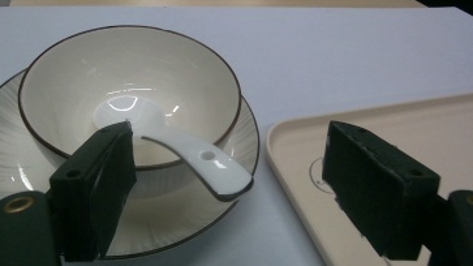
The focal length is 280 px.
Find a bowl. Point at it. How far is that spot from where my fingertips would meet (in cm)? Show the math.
Where the fingertips would meet: at (226, 140), depth ≈ 11.4 cm
Bowl: at (111, 64), depth ≈ 18.7 cm
Ahead = object depth − fingertip depth = 18.7 − 11.4 = 7.3 cm
Right of the fingertips ≈ -7.0 cm
Down from the fingertips ≈ -4.5 cm
Distance = √(ahead² + right² + down²) = √(7.3² + (-7.0)² + (-4.5)²) = 11.1 cm
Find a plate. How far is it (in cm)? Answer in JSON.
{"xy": [9, 163], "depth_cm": 17.0}
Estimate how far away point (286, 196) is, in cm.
20.0
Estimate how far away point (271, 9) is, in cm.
42.4
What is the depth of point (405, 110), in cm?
28.6
